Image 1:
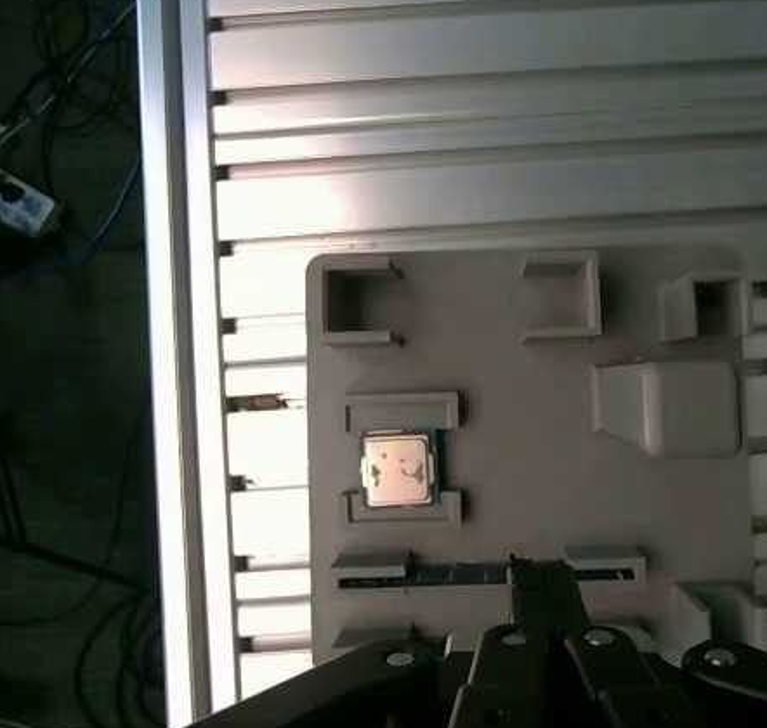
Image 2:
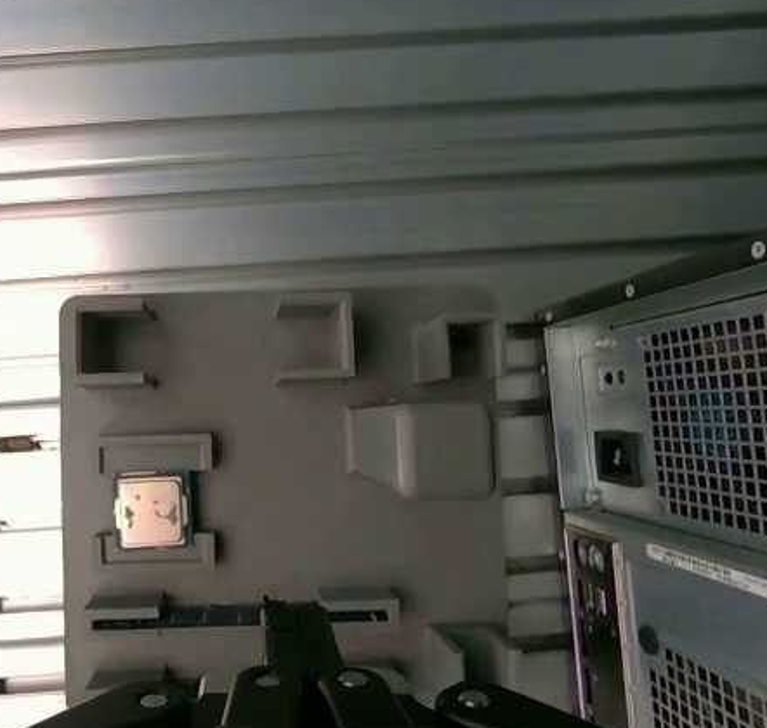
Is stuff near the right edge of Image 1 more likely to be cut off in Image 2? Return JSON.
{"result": "no"}

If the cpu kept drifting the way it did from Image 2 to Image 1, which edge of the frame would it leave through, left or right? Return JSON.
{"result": "right"}

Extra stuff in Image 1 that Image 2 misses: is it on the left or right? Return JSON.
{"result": "left"}

